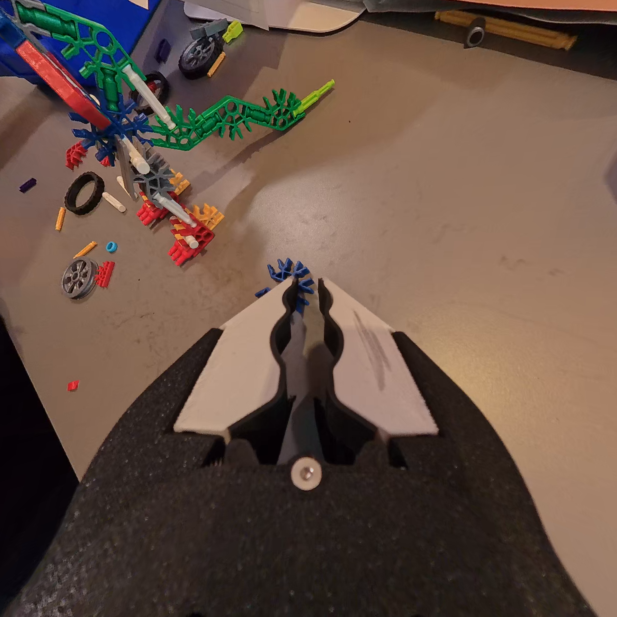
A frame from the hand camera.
Q1. Which is more close to camera, the table at (x=451, y=217) or the spot at (x=562, y=548)?
A1. The spot at (x=562, y=548)

Q2. Along the viewing direction, how far away is the loose grey wheel at (x=77, y=277)?
A2. Roughly 0.225m

Q3. Is the spot at (x=239, y=28) less than 0.4m away from where the picture was taken? (yes/no)
A3. Yes

Q4. How far away does the blue bin at (x=110, y=13) sit from the point where this was shot?
A4. Roughly 0.270m

Q5. What's the distance from my viewpoint to the black tyre at (x=83, y=192)?
A5. Roughly 0.263m

